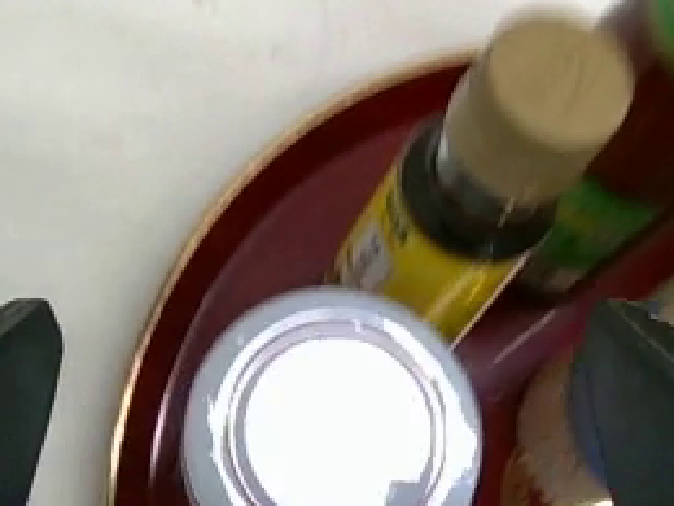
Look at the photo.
Prompt: What's the distance from my viewpoint to the spot at [439, 450] (centimetres)?
Response: About 21.1 cm from the camera.

Prompt: Which one's further back, the spot at [527, 317] or the spot at [413, 421]?
Response: The spot at [527, 317], it's more distant.

Prompt: How far back from the lens is the spot at [439, 289] (centimetres)?
Response: The depth is 23.1 cm.

